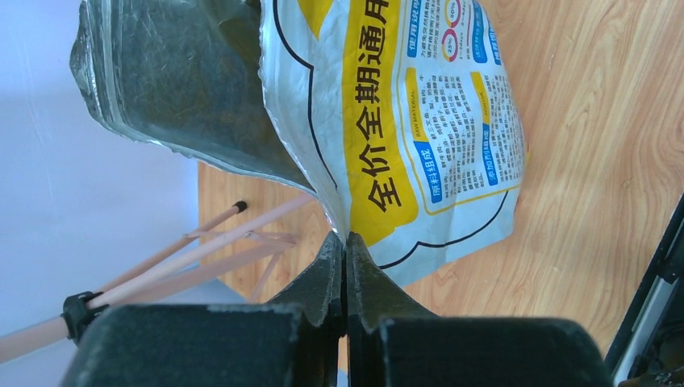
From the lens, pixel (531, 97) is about 12.5 in away.
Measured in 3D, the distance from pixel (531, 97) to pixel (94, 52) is 12.9 in.
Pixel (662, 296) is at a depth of 11.3 in.
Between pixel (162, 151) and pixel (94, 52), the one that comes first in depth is pixel (94, 52).
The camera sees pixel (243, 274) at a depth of 26.8 in.
